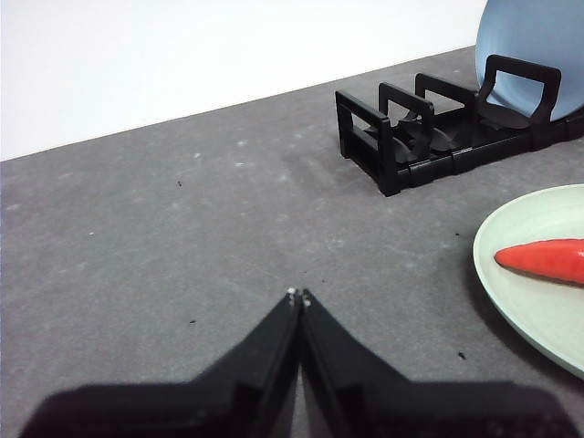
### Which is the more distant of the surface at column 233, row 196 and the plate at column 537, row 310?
the surface at column 233, row 196

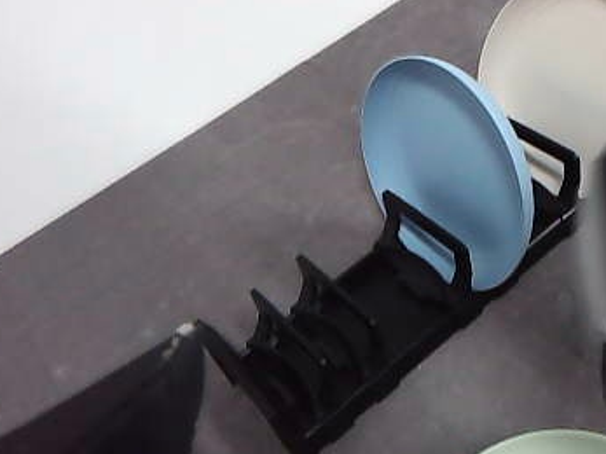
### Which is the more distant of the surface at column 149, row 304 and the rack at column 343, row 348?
the surface at column 149, row 304

